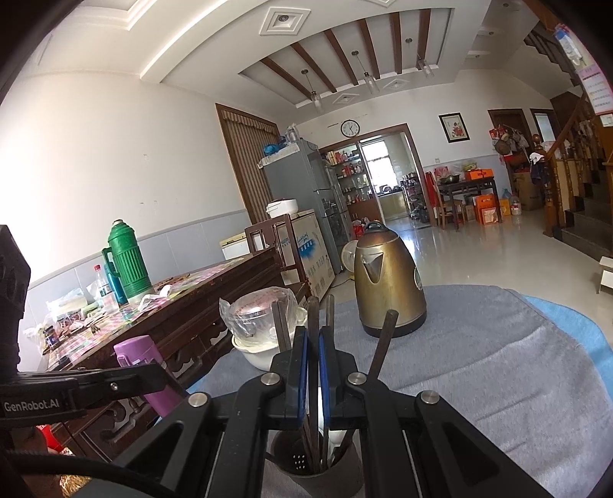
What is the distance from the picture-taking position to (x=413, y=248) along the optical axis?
307.6 centimetres

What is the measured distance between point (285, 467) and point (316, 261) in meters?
2.274

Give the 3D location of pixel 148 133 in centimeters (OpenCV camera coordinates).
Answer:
(-136.1, -114.6, 138.6)

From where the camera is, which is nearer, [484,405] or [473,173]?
[484,405]

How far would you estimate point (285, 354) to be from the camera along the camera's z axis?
3.84 inches

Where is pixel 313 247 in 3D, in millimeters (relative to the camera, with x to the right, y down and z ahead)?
(35, -229, 2421)

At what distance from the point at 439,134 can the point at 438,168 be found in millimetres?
712

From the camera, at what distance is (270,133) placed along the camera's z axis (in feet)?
11.060

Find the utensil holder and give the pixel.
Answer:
(317,476)

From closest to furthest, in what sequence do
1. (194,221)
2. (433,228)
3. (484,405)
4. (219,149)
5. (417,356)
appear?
(484,405)
(417,356)
(194,221)
(219,149)
(433,228)

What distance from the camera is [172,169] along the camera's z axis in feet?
5.362

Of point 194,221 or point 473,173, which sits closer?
point 194,221

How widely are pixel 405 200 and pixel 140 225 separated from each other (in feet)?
15.013

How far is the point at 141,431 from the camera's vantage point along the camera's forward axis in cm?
33.0

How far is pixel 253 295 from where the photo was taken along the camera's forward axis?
20.02 inches

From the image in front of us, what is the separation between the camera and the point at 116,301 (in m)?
0.704

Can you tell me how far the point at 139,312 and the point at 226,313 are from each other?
285mm

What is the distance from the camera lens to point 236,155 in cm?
248.6
